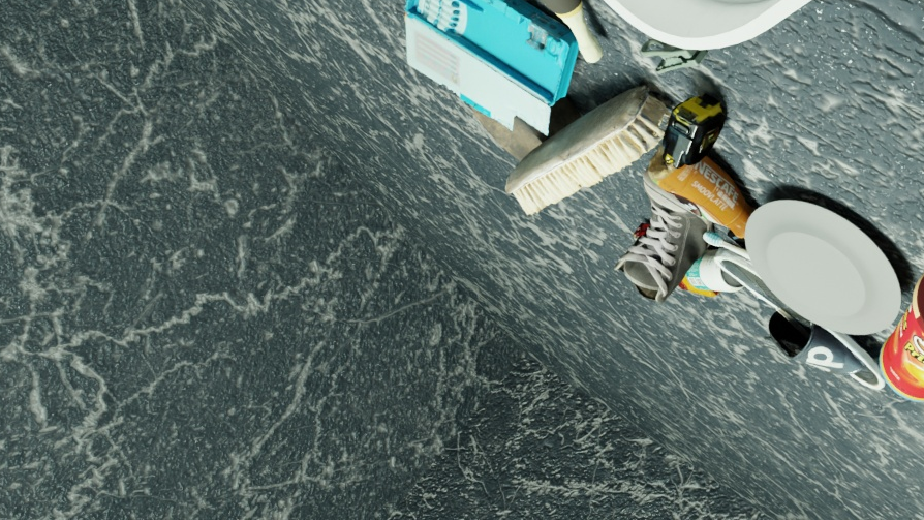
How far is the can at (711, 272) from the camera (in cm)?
125.1
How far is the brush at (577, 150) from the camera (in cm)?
108.9
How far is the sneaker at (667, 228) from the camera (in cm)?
117.1
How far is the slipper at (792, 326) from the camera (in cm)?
116.6
